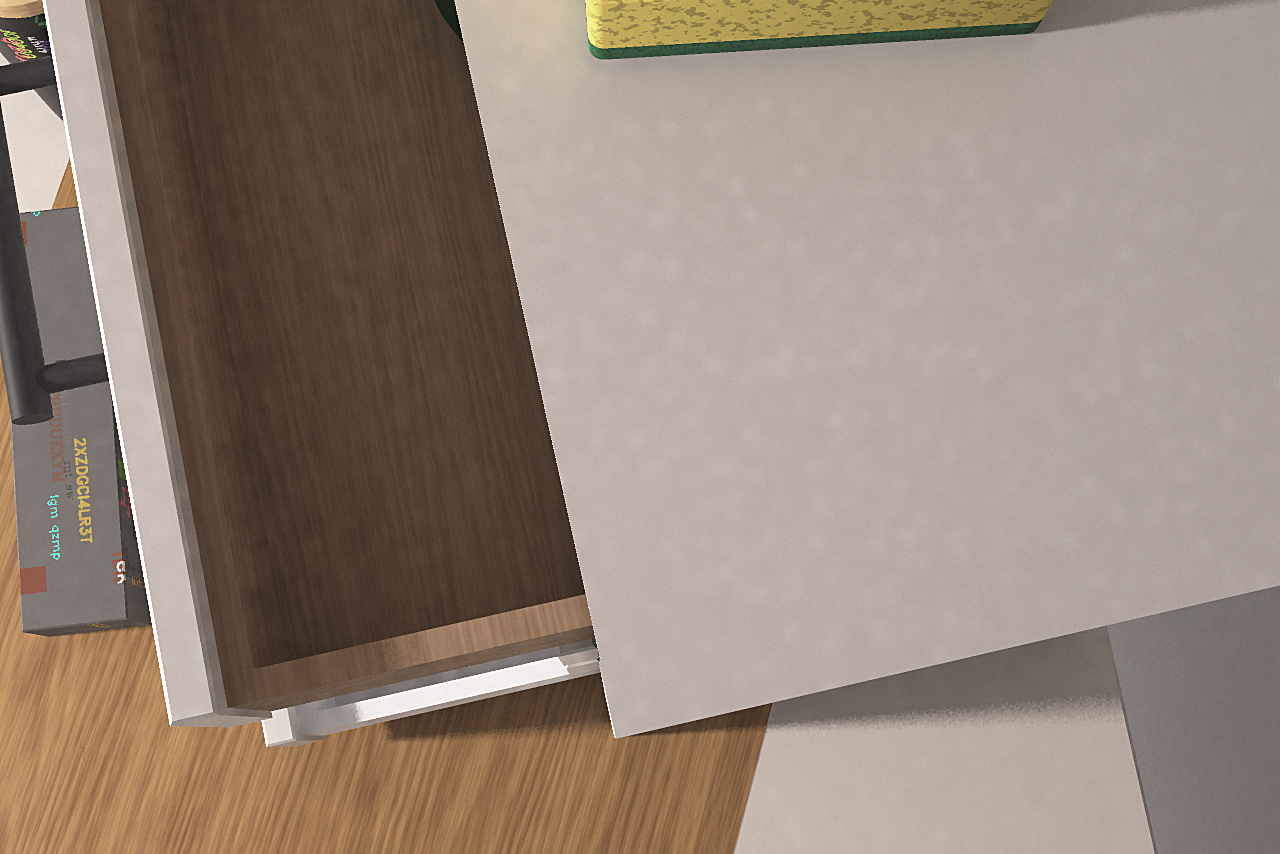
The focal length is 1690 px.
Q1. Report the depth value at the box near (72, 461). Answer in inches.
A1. 29.2

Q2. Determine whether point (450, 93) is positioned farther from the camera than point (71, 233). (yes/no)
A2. no

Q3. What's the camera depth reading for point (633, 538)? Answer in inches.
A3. 15.8

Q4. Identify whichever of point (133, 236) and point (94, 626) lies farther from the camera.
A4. point (94, 626)

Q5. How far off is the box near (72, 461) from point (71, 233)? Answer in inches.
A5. 4.1

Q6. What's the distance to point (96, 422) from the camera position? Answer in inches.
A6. 29.3

